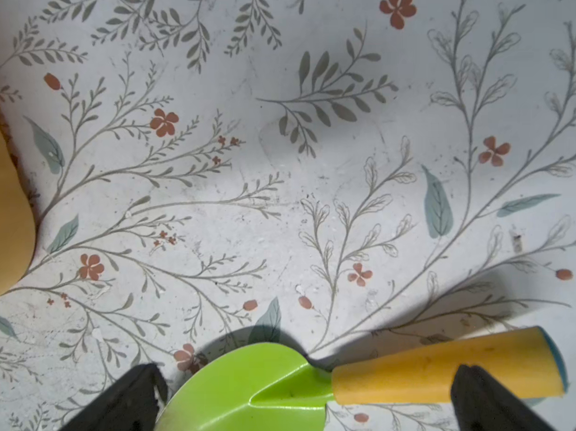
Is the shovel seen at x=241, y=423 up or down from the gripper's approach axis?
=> To aim directly at the shovel seen at x=241, y=423, the end effector must shift, in its own frame, down.
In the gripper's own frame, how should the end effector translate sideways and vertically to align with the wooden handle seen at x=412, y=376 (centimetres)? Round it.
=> Move the gripper 5 cm to the right and 5 cm down.
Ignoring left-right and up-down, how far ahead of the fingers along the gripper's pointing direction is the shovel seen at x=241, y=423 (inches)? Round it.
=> I'd say 2 in.
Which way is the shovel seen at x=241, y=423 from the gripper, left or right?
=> Left, as far as I can tell.
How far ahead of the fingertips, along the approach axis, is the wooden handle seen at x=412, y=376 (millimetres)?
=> 36 mm more.
